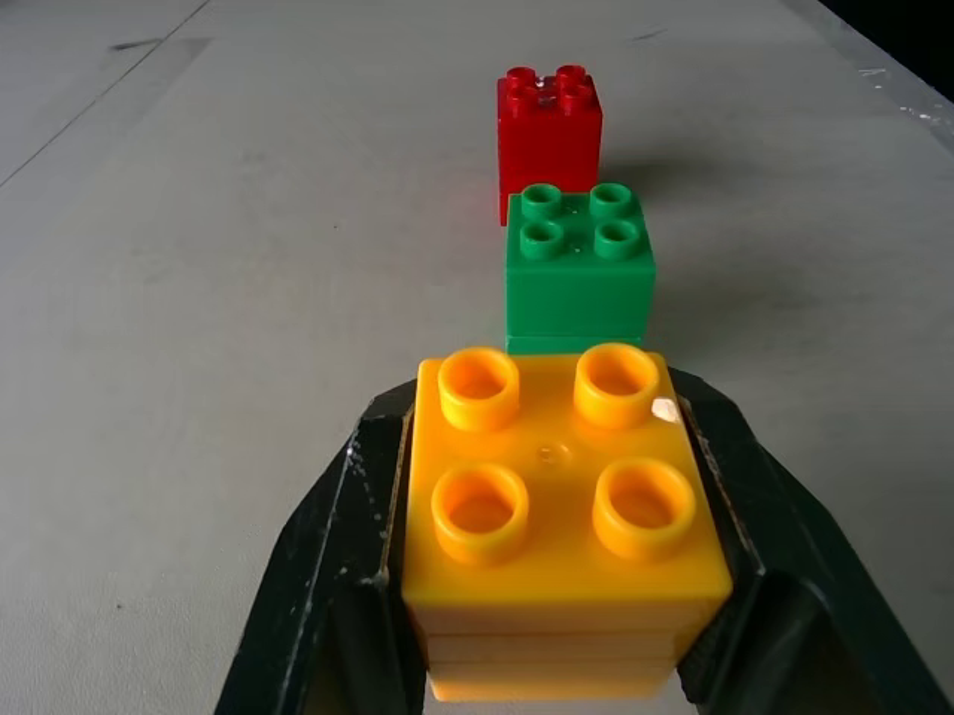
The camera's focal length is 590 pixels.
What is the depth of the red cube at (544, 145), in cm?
16.9
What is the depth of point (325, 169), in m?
0.227
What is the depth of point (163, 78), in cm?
31.4
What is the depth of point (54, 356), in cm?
16.2
